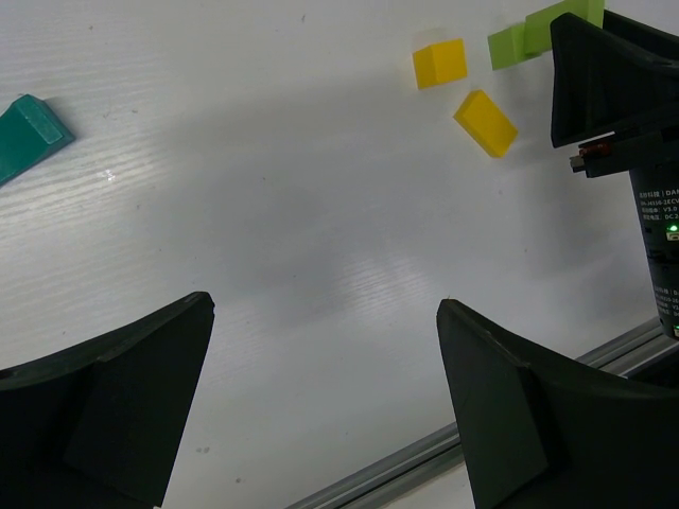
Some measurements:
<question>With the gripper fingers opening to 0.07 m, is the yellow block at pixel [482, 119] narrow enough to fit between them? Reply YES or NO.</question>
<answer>YES</answer>
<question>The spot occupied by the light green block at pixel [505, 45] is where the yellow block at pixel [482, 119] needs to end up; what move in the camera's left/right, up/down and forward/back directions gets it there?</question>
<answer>right: 0.01 m, up: 0.05 m, back: 0.01 m</answer>
